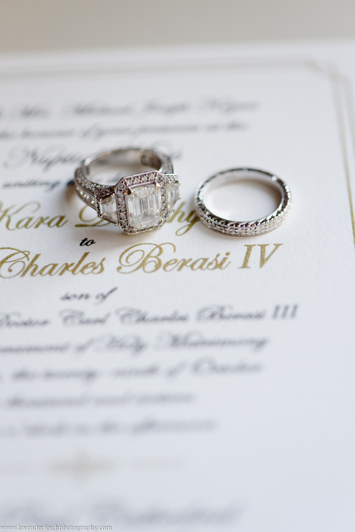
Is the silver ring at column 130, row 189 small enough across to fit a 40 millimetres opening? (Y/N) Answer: Y
